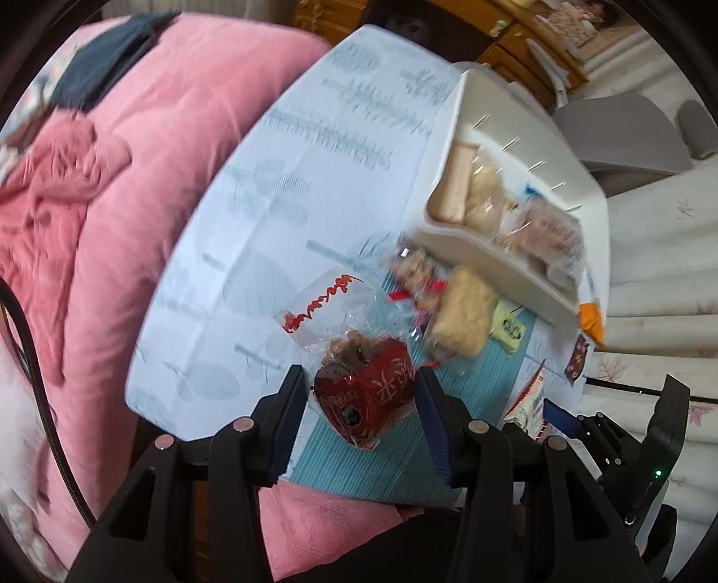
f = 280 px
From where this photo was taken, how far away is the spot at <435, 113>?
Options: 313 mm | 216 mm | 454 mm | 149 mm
313 mm
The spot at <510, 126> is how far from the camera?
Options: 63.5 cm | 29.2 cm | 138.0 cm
29.2 cm
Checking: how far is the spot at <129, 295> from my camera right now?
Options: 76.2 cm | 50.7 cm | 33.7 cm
33.7 cm
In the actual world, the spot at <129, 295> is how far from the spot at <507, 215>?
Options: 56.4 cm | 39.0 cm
56.4 cm
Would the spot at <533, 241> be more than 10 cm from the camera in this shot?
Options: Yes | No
Yes
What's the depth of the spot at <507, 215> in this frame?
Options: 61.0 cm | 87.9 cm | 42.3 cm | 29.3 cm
29.3 cm
